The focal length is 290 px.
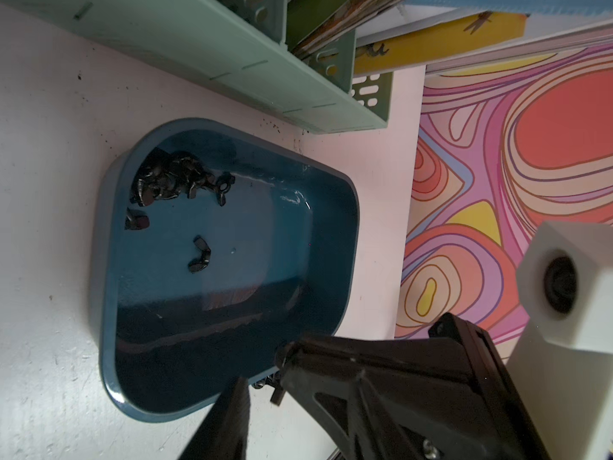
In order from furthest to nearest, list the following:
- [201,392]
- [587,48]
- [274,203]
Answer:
[587,48] > [274,203] > [201,392]

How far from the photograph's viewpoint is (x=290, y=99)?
0.23 meters

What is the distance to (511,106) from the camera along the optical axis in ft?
1.98

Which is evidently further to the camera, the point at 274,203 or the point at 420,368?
the point at 274,203

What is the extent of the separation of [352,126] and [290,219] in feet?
0.37

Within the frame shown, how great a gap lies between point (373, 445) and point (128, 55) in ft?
0.74

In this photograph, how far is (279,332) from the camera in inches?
11.69

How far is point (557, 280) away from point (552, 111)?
648 mm

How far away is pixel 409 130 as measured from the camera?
0.60m

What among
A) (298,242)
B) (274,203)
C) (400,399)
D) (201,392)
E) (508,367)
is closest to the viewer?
(400,399)

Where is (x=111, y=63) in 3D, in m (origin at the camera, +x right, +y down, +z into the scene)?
(-0.119, -0.095, 0.171)

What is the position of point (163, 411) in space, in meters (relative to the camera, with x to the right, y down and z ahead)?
(-0.081, 0.096, 0.157)

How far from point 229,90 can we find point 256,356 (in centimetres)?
20.6

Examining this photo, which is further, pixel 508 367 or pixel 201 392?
pixel 201 392

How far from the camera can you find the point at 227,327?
0.873 ft

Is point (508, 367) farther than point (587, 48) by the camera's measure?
No

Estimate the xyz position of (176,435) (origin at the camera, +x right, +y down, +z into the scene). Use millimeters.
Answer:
(-112, 166, 241)

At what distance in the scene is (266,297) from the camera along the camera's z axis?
1.008 feet

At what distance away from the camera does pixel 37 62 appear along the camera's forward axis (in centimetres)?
14.6

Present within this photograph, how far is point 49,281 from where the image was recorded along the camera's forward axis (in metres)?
0.16

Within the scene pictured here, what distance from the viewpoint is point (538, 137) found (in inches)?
22.83

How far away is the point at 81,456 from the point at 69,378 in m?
0.06

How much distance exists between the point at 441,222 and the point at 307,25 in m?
0.58
